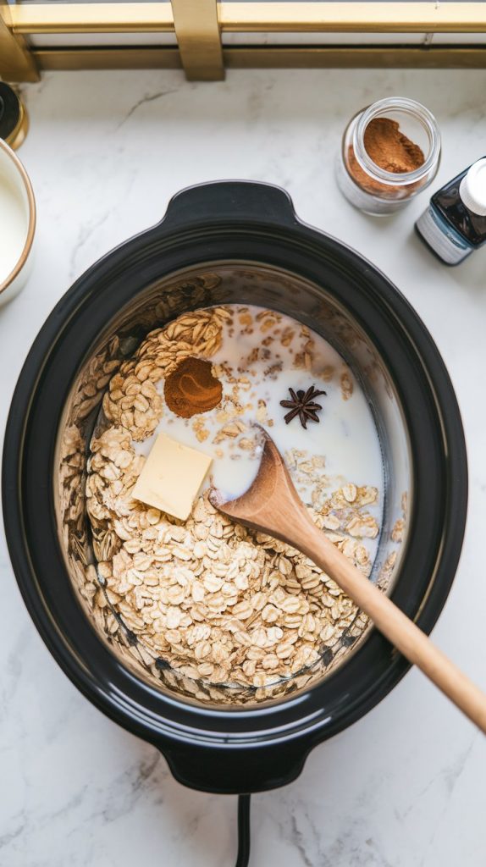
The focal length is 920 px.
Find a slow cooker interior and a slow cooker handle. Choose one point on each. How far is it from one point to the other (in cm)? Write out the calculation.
Slow cooker interior: at (85, 422), depth ≈ 58.3 cm
Slow cooker handle: at (230, 205), depth ≈ 52.8 cm
Offset in the image plane ≈ 15.4 cm
Depth offset = 58.3 - 52.8 = 5.5 cm
Total distance = √(offset in the image plane² + depth offset²) = √(15.4² + 5.5²) = 16.4 cm
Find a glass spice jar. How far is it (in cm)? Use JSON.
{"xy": [388, 155], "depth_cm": 57.4}
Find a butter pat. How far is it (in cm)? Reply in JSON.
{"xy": [172, 477], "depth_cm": 57.9}
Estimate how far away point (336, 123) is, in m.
0.61
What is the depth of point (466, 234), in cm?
56.5
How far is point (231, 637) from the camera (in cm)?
58.1
